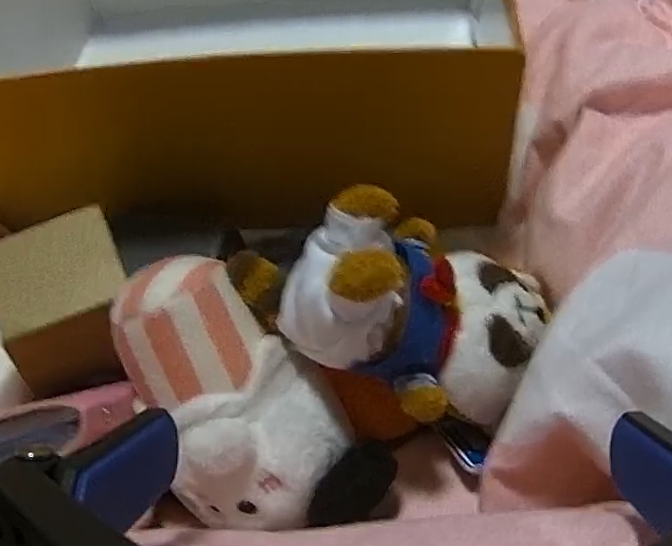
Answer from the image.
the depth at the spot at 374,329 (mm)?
around 217 millimeters
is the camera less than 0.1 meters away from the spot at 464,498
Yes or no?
no
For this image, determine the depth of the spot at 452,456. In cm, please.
around 25.5 centimeters
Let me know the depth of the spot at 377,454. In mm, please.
around 241 millimeters
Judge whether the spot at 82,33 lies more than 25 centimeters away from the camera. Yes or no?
yes
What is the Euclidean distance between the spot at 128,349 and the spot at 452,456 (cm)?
around 12.9 centimeters
